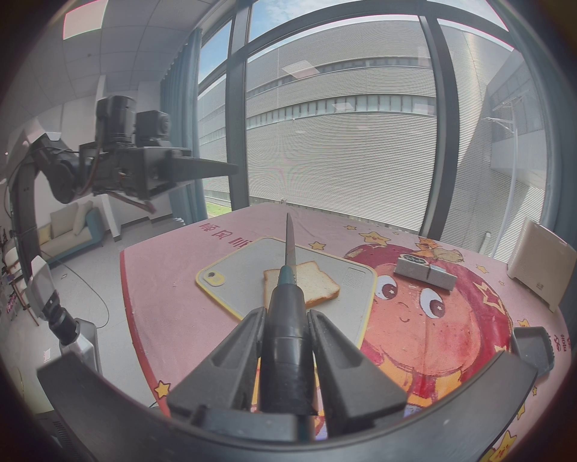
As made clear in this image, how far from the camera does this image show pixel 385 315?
169mm

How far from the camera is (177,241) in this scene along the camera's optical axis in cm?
34.6

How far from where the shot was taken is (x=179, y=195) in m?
1.827

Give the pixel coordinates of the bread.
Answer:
(302, 285)

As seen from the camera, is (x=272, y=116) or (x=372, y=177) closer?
(x=372, y=177)

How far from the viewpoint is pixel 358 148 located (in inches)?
30.10

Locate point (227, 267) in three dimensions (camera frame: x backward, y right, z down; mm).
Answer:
(-258, -106, 62)

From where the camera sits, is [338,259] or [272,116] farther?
[272,116]

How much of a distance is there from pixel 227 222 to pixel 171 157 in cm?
34.0

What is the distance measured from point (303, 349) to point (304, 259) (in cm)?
22.5

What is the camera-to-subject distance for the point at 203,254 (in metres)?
0.299

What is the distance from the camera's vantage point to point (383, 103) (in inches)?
23.03

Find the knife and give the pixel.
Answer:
(289,247)

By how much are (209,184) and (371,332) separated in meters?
2.220

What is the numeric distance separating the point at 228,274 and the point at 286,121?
3.684ft

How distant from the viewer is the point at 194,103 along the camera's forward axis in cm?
126.5

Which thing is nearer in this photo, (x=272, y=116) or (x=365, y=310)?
(x=365, y=310)

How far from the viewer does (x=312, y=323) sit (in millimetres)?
72

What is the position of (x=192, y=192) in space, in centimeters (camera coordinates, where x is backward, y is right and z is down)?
(-158.9, -110.3, -44.0)
